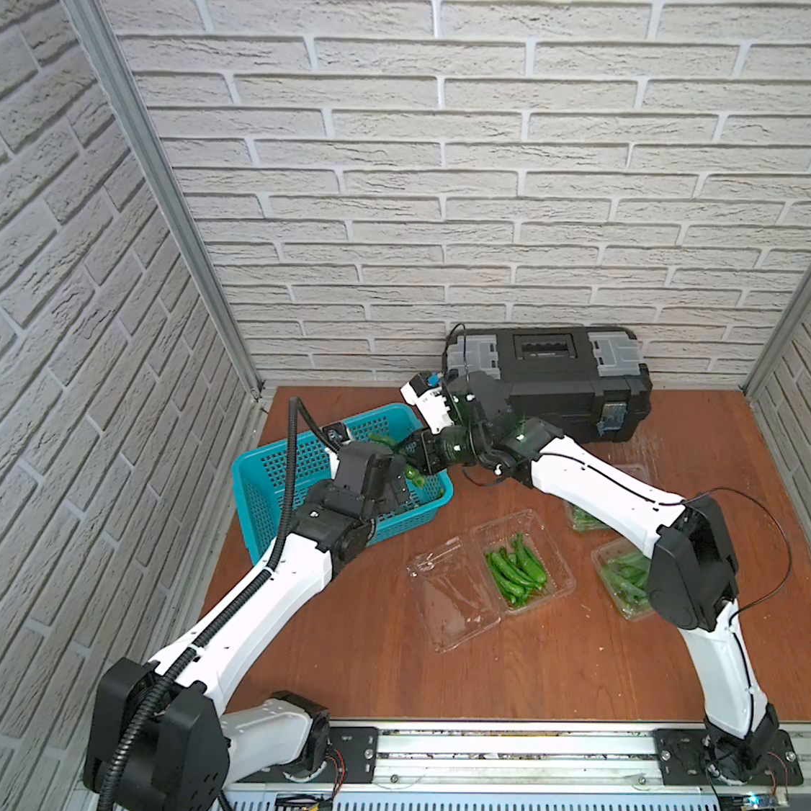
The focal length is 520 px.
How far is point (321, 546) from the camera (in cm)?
55.4
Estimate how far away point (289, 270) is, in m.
1.04
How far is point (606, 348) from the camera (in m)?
1.06
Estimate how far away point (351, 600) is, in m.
0.90
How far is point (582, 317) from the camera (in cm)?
113.3
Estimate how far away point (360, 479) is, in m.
0.62
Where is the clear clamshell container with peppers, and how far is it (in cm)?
(472, 580), 96.0 cm
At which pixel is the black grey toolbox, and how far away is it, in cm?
(596, 379), 100.9 cm
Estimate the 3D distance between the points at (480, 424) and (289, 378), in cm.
75.1
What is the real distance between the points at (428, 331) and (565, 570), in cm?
59.9
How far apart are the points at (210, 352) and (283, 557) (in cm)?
72.2
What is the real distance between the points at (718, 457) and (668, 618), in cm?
64.0
